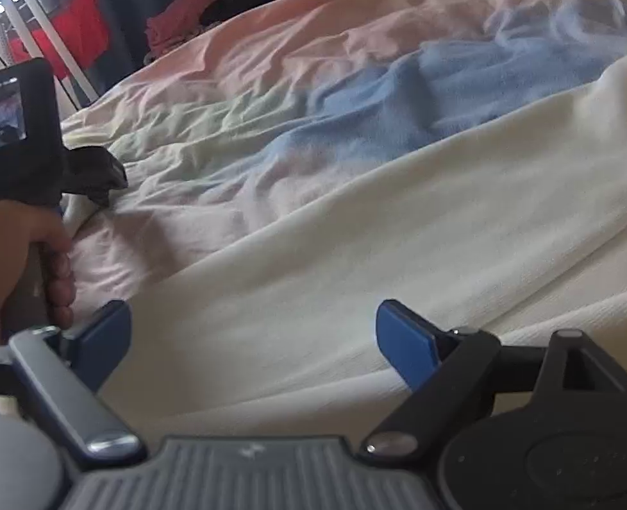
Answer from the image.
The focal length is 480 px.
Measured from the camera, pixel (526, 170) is 24.5 cm away.
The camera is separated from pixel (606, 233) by 19.4 cm.
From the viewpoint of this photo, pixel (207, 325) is 24.2 cm away.
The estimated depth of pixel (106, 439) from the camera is 5.9 cm.
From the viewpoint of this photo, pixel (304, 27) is 52.0 cm away.
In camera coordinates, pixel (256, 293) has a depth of 24.9 cm.
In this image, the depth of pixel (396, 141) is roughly 32.1 cm.
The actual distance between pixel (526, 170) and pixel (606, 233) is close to 6.7 cm.
